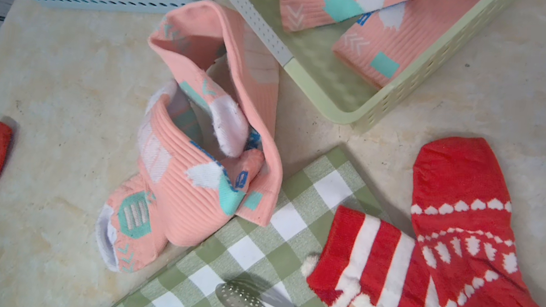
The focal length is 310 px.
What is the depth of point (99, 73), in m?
0.386
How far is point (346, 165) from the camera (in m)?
0.270
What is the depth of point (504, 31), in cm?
26.4
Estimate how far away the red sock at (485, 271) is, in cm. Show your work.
Physical size ~ 6.0 cm
Edges: (436, 288), (516, 262)
Apparent size = sqrt((516 - 436)**2 + (288 - 262)**2) = 84 px
Distance = focal length * physical size / apparent size = 310 * 6.0 / 84 = 22.1 cm
